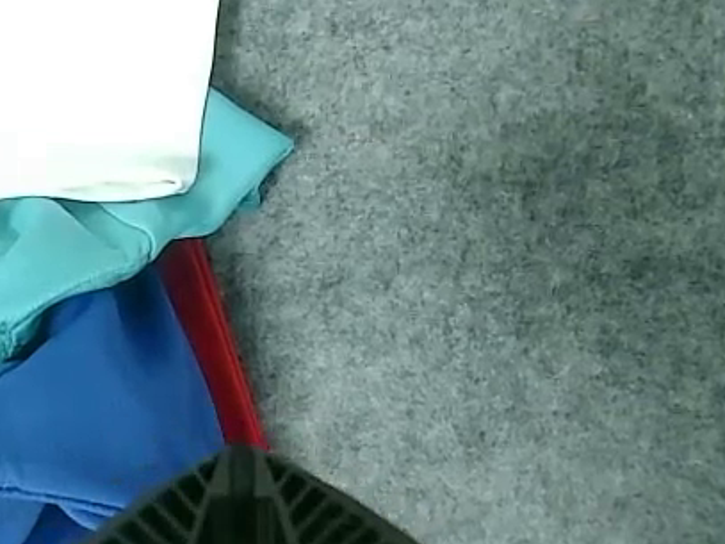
Prompt: From this vantage point, how far off is the spot at pixel (415, 418)? Measure in millimetres.
Response: Approximately 250 millimetres

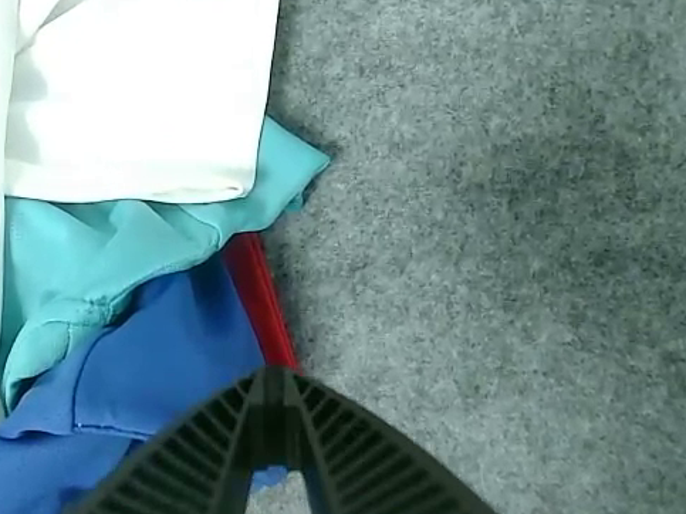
Prompt: From this vantage point, how far off is the spot at pixel (544, 115)? Measure in millimetres.
Response: Approximately 254 millimetres

